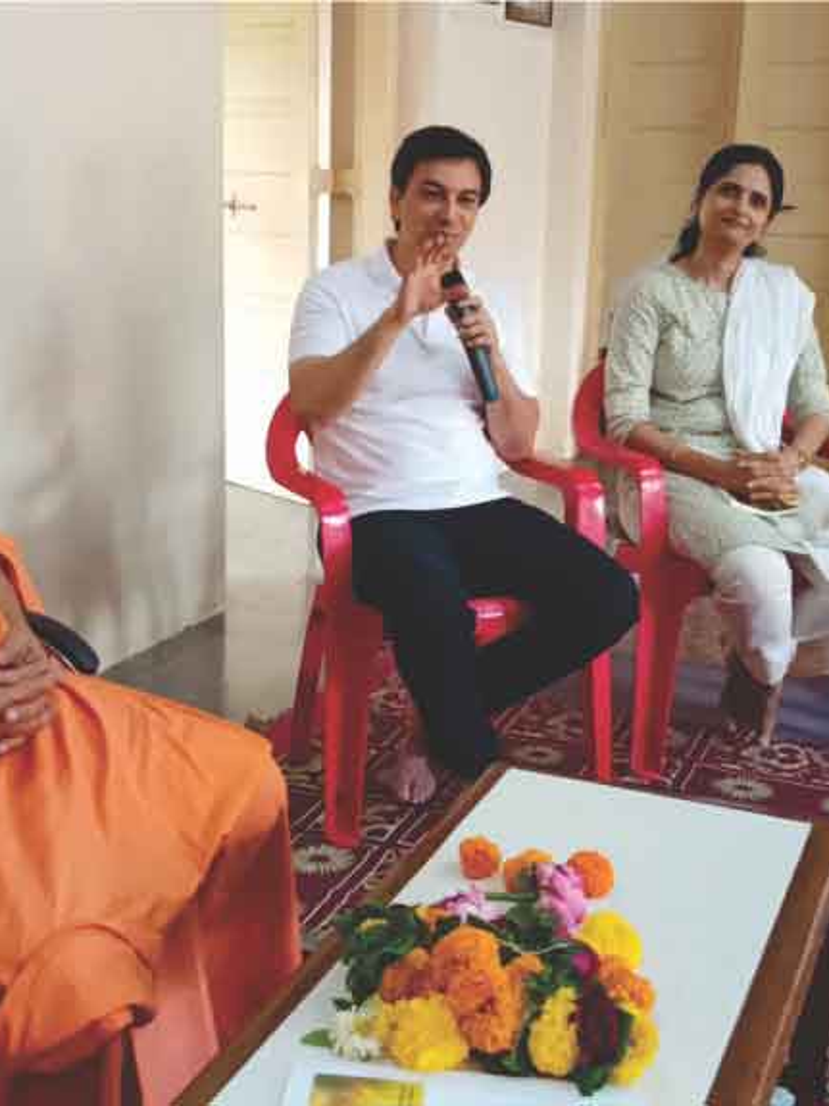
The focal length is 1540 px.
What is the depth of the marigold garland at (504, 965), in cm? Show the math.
Endpoints: (307, 1039), (659, 1039)
Physical span ≈ 30.5 cm
Span in the image = 659 - 307 = 352 px
Distance from the camera = focal length × physical span / span in the image = 1540 × 30.5 / 352 = 133.4 cm
